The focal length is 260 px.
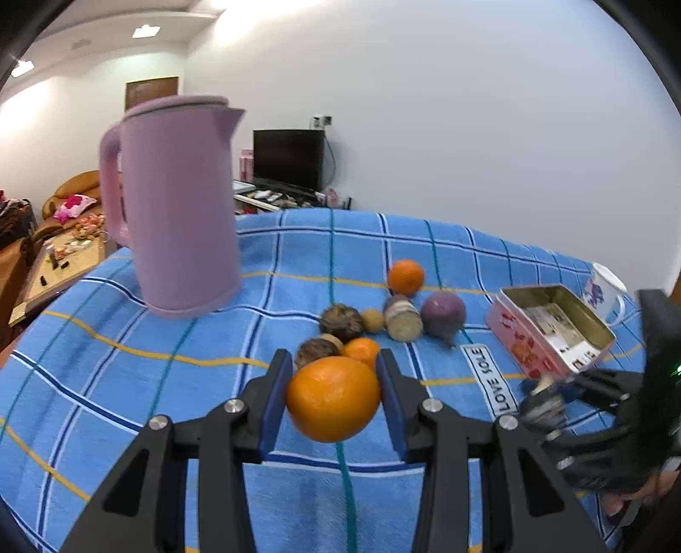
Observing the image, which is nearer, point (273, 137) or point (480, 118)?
point (480, 118)

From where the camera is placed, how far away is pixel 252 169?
2.071 meters

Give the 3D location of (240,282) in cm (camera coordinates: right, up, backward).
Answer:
(-11.5, 1.0, -30.8)

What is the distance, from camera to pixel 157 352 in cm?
20.5

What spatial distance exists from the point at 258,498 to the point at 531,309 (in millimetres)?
425

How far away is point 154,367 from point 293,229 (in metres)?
0.263

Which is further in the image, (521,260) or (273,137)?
(273,137)

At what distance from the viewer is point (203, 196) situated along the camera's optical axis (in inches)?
8.42

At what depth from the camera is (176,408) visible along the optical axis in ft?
0.531

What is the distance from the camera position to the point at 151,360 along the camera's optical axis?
19.5 centimetres

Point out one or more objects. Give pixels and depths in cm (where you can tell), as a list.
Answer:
- tall pink kettle [179,204]: 20.0 cm
- blue checked cloth [170,404]: 16.3 cm
- tin [519,340]: 23.7 cm
- purple round fruit [443,315]: 24.5 cm
- cluttered low table [64,260]
- white mug [605,289]

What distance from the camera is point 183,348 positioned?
21.5cm

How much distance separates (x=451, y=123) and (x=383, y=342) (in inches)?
55.01

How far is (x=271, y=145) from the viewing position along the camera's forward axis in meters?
1.791

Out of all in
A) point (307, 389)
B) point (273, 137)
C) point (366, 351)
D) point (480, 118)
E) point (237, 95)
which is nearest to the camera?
point (307, 389)

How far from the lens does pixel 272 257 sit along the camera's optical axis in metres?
0.360

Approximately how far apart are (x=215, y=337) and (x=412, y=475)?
0.209 metres

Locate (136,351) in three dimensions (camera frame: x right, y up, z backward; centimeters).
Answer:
(-19.4, -6.0, -19.8)
